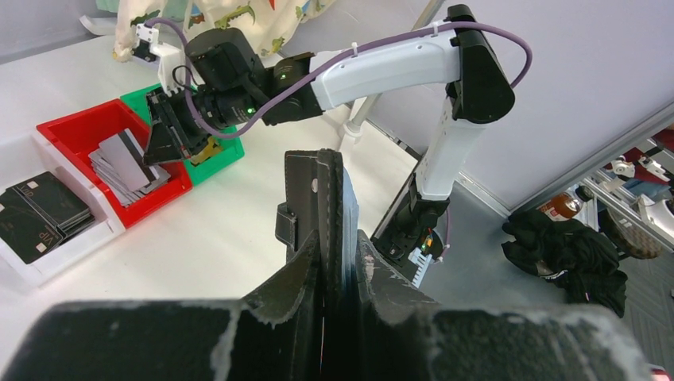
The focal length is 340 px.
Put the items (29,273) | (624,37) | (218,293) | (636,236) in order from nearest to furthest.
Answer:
(29,273) → (218,293) → (624,37) → (636,236)

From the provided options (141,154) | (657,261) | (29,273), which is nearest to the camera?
(29,273)

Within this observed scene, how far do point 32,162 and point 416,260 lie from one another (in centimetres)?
66.0

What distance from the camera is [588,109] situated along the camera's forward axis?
71.9 centimetres

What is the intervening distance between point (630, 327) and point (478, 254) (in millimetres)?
2287

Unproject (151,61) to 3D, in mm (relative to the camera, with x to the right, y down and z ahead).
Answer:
(-244, -166, 434)

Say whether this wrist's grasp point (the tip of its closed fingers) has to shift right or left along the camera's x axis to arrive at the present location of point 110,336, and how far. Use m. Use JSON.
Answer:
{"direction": "left", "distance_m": 0.020}

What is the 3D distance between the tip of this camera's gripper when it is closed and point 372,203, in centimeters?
61.1

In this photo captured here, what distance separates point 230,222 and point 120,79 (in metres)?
0.37

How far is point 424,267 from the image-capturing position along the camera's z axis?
710 mm

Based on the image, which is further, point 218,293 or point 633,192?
point 633,192

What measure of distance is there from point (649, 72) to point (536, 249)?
16.42 inches

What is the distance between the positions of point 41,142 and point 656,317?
11.311ft

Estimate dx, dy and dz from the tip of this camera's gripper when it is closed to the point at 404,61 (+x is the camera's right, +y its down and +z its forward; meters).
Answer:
(0.074, -0.171, 0.253)

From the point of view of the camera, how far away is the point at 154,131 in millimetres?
470

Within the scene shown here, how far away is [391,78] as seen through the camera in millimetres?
418

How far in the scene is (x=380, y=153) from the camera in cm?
86.1

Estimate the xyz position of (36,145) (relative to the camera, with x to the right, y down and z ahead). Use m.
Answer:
(-0.422, -0.063, 0.469)

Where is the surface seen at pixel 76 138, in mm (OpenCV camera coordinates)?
(-402, -80, 513)

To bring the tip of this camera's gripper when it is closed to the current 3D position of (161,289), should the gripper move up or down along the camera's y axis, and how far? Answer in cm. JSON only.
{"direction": "down", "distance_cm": 12.3}

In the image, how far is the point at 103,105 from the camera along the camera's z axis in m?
0.53

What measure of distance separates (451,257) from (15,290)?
735mm

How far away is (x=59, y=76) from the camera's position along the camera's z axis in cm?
61.4

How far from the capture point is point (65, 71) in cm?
62.6

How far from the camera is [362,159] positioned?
32.31 inches

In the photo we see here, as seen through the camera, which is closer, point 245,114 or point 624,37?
point 245,114
